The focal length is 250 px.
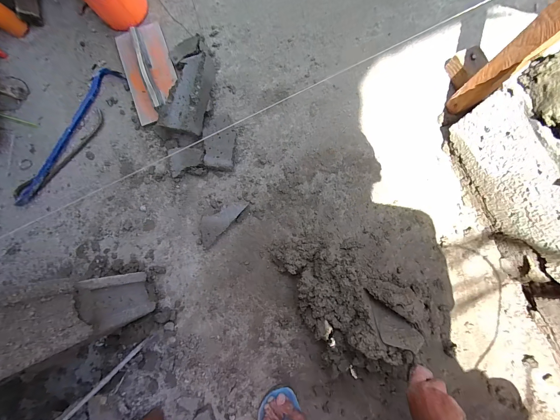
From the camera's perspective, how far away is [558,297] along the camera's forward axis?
0.50 metres

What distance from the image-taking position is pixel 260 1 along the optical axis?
755 millimetres

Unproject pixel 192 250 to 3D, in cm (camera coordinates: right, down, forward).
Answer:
(-22.6, 10.3, 65.4)

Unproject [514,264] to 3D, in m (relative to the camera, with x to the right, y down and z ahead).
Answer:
(0.520, 0.122, 0.565)

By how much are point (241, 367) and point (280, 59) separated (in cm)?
80.9

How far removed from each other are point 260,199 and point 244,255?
0.15 meters

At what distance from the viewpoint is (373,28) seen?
703 mm

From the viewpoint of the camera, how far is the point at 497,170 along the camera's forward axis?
0.51 m

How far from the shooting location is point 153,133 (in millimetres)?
711

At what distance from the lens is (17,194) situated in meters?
0.73

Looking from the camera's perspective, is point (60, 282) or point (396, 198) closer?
point (60, 282)

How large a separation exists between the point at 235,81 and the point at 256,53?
10.1 centimetres

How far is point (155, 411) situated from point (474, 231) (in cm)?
85.1

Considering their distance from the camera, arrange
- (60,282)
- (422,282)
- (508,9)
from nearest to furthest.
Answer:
(60,282), (422,282), (508,9)

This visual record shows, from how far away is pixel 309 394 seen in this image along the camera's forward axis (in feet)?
1.92

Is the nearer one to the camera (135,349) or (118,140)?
(135,349)

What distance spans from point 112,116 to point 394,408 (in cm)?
103.5

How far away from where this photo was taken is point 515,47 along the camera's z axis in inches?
17.58

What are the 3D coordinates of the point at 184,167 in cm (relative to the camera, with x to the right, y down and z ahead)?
(-25.0, -11.1, 66.9)

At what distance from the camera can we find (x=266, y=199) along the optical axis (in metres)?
0.66

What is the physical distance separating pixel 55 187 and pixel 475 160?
1.07 m

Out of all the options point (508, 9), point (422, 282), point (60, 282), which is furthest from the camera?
point (508, 9)

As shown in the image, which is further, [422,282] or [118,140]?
[118,140]
